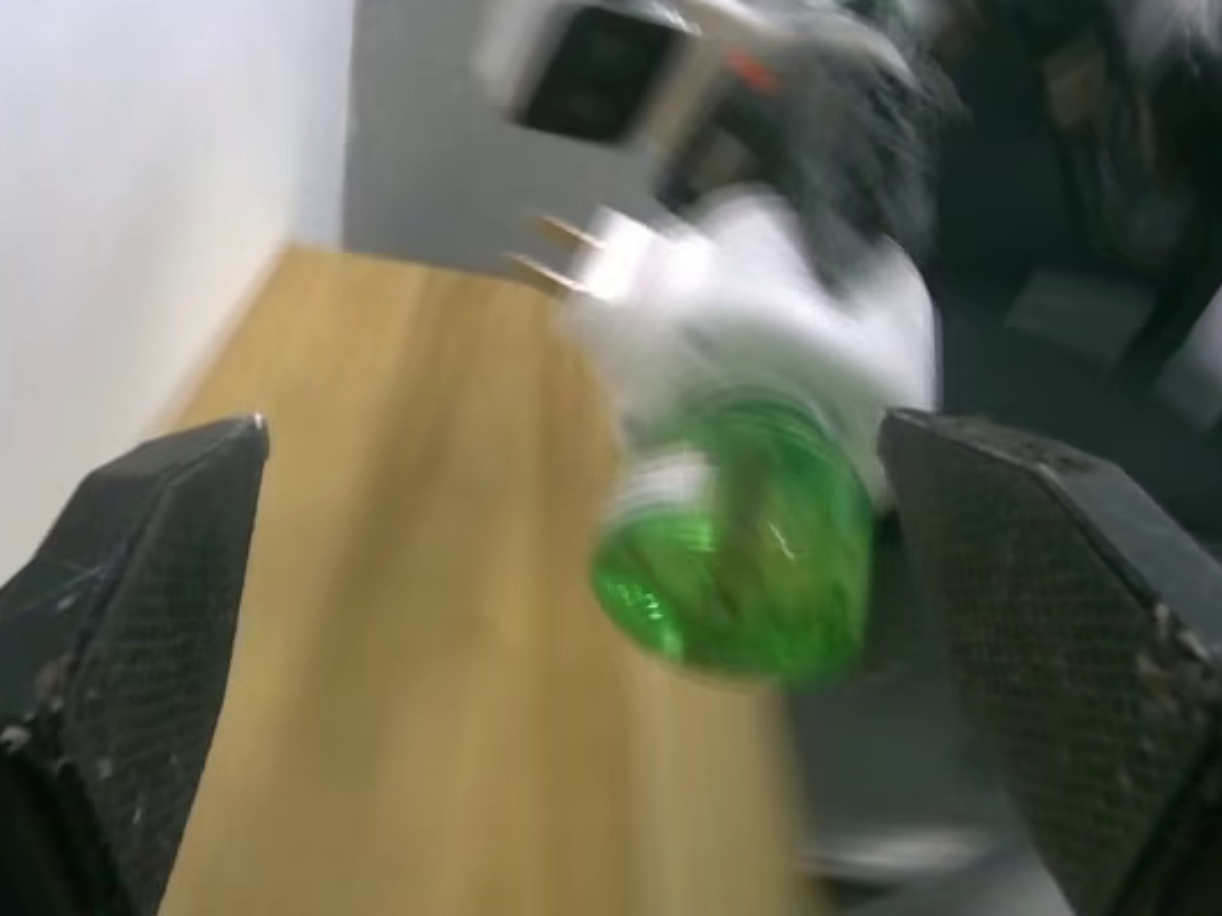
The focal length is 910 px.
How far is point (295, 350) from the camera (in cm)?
51.8
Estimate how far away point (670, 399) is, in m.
0.141
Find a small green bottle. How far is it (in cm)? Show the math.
Location: (732, 565)
Opposite edges: (717, 673), (758, 400)
Size in the image = √((758 - 717)² + (673 - 400)²) = 276 px
Actual size ≈ 4.3 cm
Distance = focal length · actual size / size in the image = 910 · 4.3 / 276 = 14.2 cm
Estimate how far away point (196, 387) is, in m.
0.470
